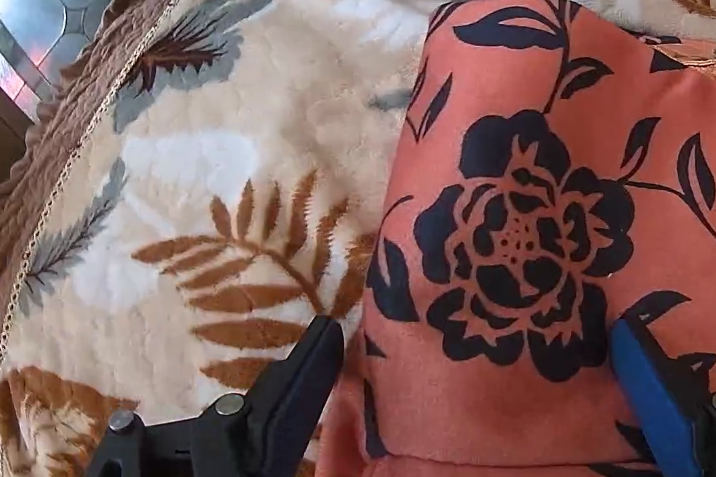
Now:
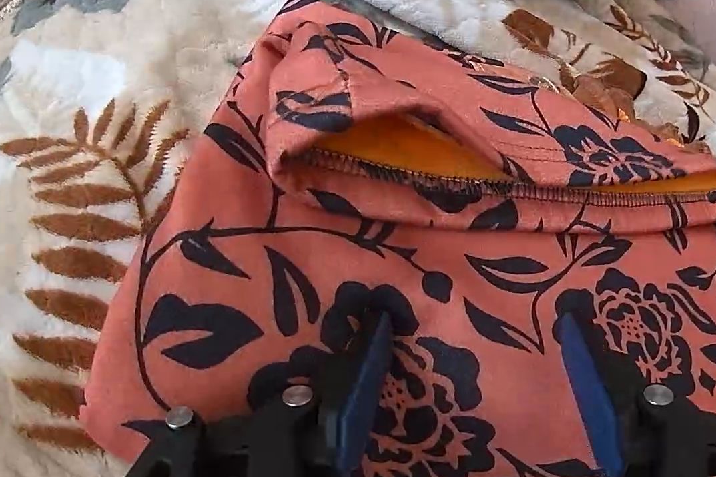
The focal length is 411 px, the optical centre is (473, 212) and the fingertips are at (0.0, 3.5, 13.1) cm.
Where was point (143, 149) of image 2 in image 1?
[300, 232]
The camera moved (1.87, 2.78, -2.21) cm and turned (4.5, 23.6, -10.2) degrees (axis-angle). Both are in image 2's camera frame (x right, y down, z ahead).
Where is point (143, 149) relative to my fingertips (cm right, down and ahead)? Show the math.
Same point in image 1: (300, 232)
Lens distortion: too large to triangulate
Depth by eye ≈ 12.9 cm
Right of the camera ≈ -13.8 cm
Down from the camera ≈ -2.6 cm
From the fingertips = (right, down, depth) - fingertips = (-13.8, -2.6, 12.9) - (0.0, 3.5, 13.1) = (-13.8, -6.1, -0.2) cm
Is that point where the fingertips would close? no
